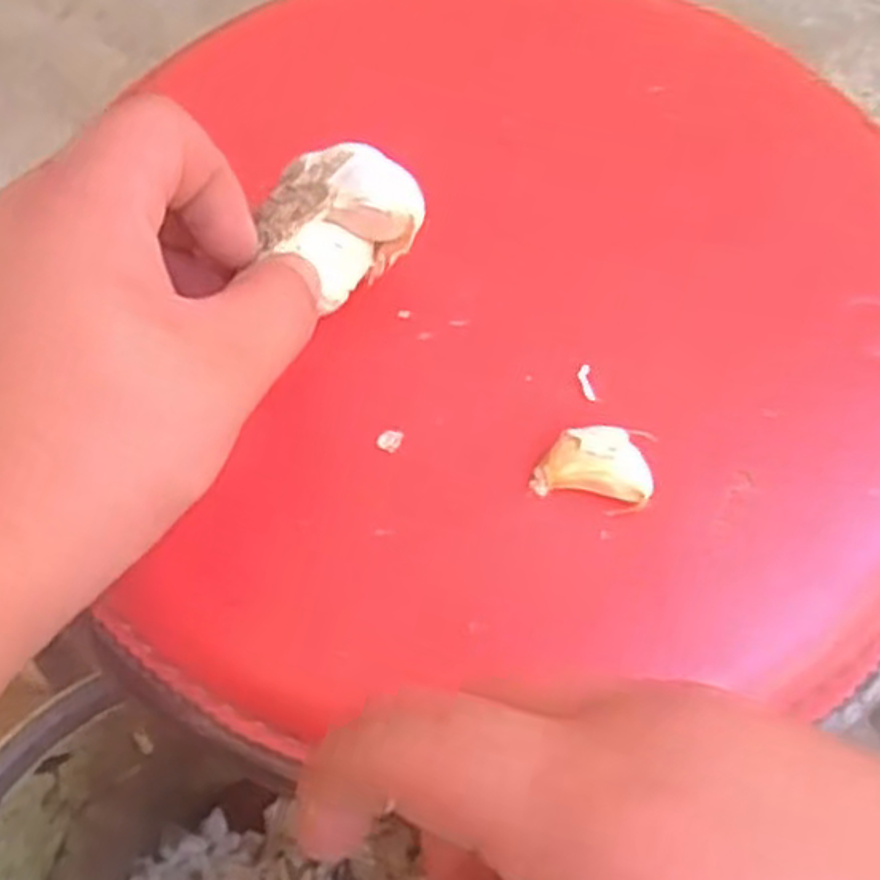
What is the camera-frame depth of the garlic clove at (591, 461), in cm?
28.5
